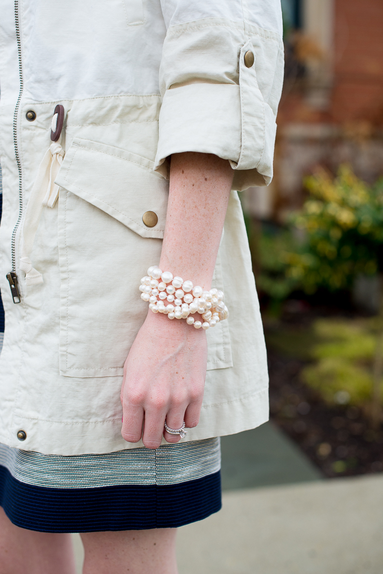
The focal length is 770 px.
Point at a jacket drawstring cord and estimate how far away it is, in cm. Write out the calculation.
Pixel: (36, 204)
Endpoints: (26, 283), (56, 114)
Size in the image = sqrt((56 - 26)^2 + (283 - 114)^2) = 172 px
Actual size ≈ 16.4 cm
Depth = focal length * actual size / size in the image = 770 * 16.4 / 172 = 73.4 cm
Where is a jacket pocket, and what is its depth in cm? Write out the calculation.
Pixel: (109, 257)
Endpoints: (102, 143), (116, 376)
Size in the image = sqrt((116 - 102)^2 + (376 - 143)^2) = 233 px
Actual size ≈ 22.0 cm
Depth = focal length * actual size / size in the image = 770 * 22.0 / 233 = 72.7 cm
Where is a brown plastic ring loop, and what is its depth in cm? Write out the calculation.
Pixel: (59, 123)
Endpoints: (55, 141), (61, 104)
Size in the image = sqrt((61 - 55)^2 + (141 - 104)^2) = 37 px
Actual size ≈ 3.5 cm
Depth = focal length * actual size / size in the image = 770 * 3.5 / 37 = 72.8 cm
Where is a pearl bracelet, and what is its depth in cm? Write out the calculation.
Pixel: (182, 298)
Endpoints: (141, 282), (227, 316)
Size in the image = sqrt((227 - 141)^2 + (316 - 282)^2) = 92 px
Actual size ≈ 8.5 cm
Depth = focal length * actual size / size in the image = 770 * 8.5 / 92 = 71.1 cm
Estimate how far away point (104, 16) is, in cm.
73.2
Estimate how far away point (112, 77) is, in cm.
73.3
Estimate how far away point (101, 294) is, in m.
0.731
